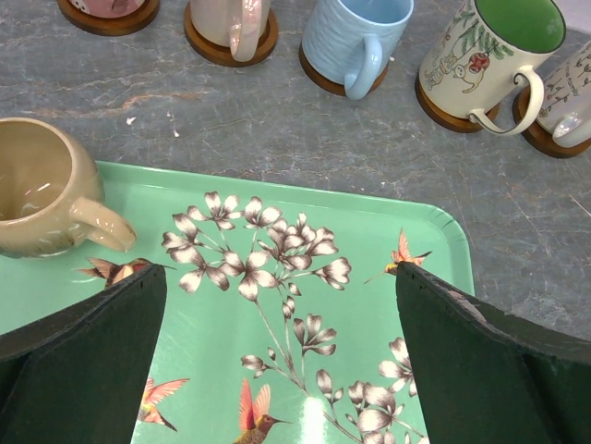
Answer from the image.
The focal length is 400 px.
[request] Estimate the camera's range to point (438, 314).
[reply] 11.0 cm
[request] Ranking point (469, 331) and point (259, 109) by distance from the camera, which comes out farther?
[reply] Point (259, 109)
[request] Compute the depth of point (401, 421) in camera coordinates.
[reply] 35.2 cm
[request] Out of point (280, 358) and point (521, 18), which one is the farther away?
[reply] Point (521, 18)
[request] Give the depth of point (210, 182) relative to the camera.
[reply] 38.2 cm
